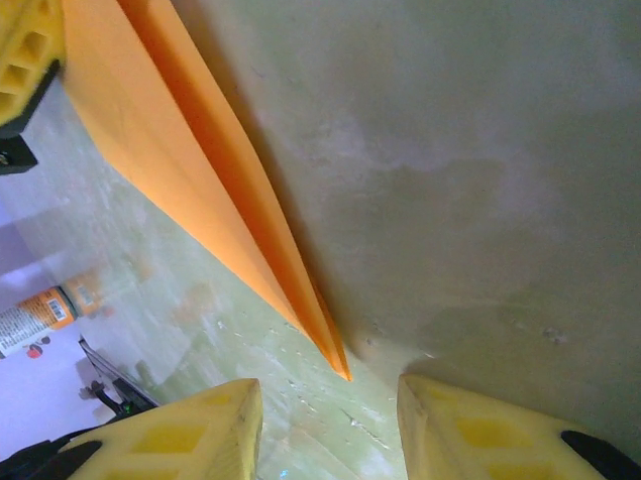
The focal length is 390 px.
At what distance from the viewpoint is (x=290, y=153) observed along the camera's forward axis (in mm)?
84

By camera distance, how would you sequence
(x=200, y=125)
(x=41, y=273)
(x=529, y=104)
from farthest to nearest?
1. (x=41, y=273)
2. (x=200, y=125)
3. (x=529, y=104)

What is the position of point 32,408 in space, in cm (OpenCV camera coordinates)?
(-46.3, 27.2, 62.8)

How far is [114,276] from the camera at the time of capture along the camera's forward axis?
0.839ft

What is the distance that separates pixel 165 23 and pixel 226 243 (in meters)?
0.059

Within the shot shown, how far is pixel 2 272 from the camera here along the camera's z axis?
602 millimetres

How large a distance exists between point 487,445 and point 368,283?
0.037 meters

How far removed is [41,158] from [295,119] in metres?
0.240

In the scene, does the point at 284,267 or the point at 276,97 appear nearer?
the point at 276,97

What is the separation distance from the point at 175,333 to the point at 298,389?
107 mm

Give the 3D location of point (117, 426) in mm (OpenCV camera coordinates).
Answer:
(-36, 33, 69)

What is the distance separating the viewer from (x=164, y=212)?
14.6 centimetres

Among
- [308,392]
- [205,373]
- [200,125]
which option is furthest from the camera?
[205,373]

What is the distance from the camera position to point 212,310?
158 mm

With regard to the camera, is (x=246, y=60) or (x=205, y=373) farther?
(x=205, y=373)

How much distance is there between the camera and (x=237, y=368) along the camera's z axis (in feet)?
0.558

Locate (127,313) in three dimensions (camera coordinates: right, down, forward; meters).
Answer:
(-0.138, 0.052, 0.280)

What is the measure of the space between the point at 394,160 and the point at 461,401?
48mm

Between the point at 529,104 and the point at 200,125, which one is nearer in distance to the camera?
the point at 529,104

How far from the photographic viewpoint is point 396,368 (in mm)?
93

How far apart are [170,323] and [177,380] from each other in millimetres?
77

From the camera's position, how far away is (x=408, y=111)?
2.40 inches

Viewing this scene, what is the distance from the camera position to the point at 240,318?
0.143m
